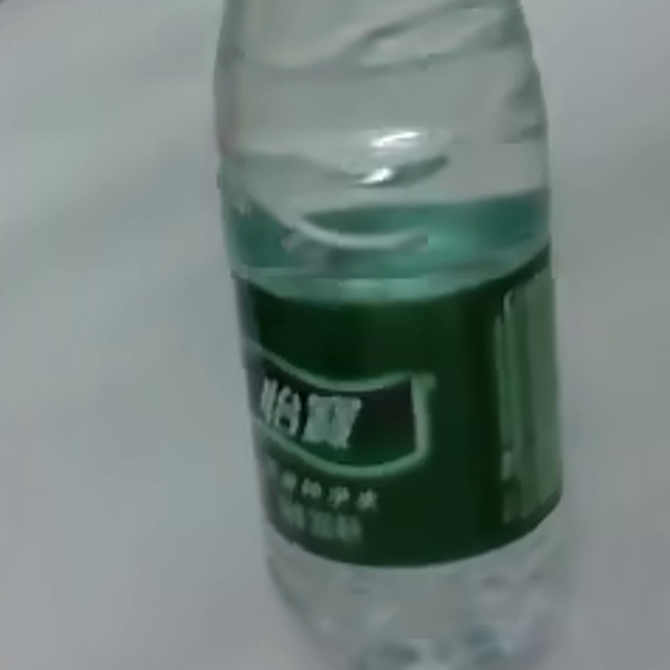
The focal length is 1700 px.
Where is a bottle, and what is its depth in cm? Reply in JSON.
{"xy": [384, 164], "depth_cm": 28.9}
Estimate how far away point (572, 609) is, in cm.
36.9
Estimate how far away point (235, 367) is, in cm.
49.6
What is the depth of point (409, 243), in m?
0.29
